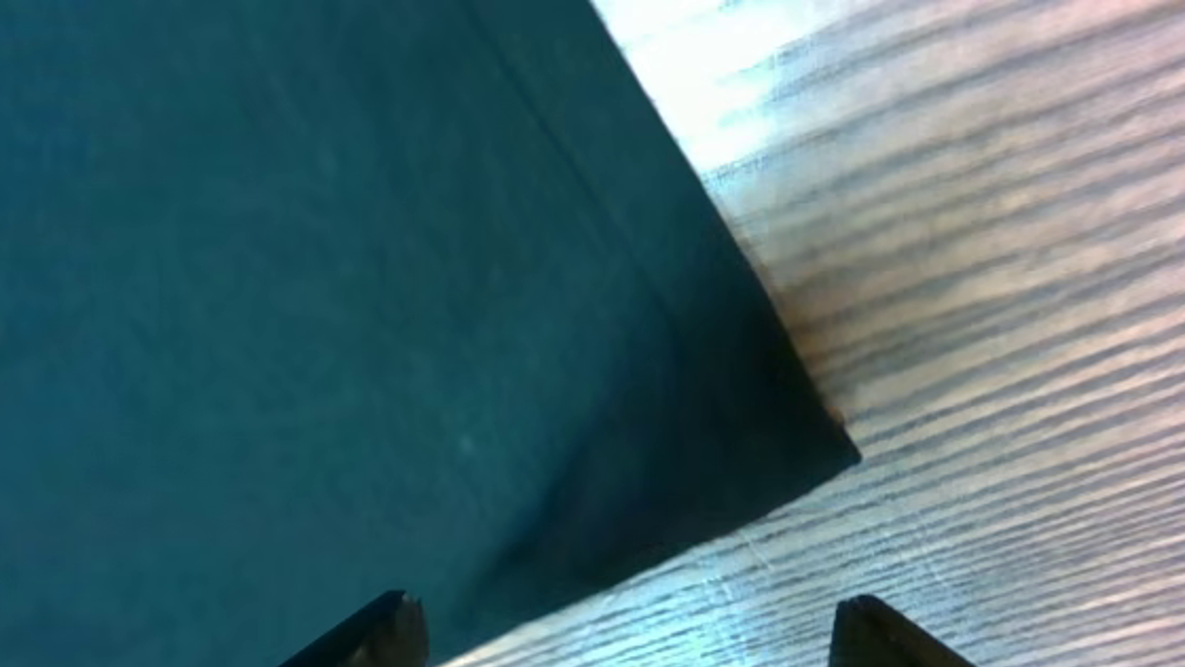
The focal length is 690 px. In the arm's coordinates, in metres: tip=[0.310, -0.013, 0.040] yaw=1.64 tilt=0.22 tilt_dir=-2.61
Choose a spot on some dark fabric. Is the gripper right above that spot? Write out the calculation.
Dark fabric: at (375, 352)
Spot straight below the gripper: (651, 491)
Offset right in the image ~ -0.058 m
Offset up in the image ~ 0.028 m
Image right, in the arm's axes = (cos(yaw), sin(yaw)) = (cos(1.64), sin(1.64)) = (-0.069, 0.998)
Image up, in the arm's axes = (-sin(yaw), cos(yaw)) = (-0.998, -0.069)
Move = offset right * image right + offset up * image up = -0.058 * (-0.069, 0.998) + 0.028 * (-0.998, -0.069) = (-0.024, -0.060) m
Target = tip + move = (0.310, -0.013) + (-0.024, -0.060) = (0.286, -0.073) m
Length of the move = sqrt((-0.024)**2 + (-0.060)**2) = 0.065 m
Lined up (within 0.02 m)? 0.065 >= 0.02, so no
